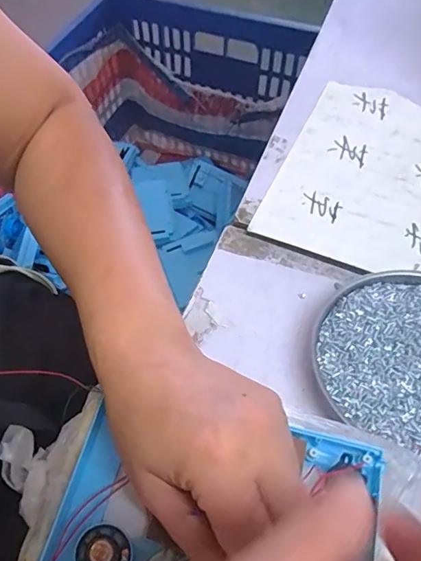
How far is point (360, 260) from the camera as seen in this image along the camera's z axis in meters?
0.376

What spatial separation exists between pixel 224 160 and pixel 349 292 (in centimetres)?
111.7

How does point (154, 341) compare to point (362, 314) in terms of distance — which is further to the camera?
point (362, 314)

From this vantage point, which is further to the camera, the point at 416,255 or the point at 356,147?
the point at 356,147

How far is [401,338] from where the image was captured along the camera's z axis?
0.332 m

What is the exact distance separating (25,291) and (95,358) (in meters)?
0.253

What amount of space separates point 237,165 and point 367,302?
1109 millimetres

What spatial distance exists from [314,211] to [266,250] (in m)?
0.055

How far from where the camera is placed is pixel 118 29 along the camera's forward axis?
1.198m

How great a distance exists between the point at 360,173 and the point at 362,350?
0.598 feet

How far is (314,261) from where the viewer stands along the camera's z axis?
1.280ft

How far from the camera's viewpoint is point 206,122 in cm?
125.1

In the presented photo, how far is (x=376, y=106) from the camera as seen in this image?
0.496 meters

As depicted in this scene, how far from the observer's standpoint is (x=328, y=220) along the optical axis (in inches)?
16.00

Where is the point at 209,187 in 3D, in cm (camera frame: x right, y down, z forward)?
(-0.6, -21.2, 114.0)

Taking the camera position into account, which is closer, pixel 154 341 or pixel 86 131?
pixel 154 341

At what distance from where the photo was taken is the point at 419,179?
0.437 metres

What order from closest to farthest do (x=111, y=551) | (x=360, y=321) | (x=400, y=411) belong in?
1. (x=111, y=551)
2. (x=400, y=411)
3. (x=360, y=321)

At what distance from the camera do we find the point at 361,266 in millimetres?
374

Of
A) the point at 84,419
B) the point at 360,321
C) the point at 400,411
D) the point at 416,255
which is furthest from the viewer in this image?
the point at 416,255

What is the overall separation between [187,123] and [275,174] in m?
0.934

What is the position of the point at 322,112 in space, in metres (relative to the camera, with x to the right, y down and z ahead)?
(0.106, -0.158, 0.486)

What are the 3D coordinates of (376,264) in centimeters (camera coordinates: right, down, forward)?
(12.5, -1.0, 37.6)
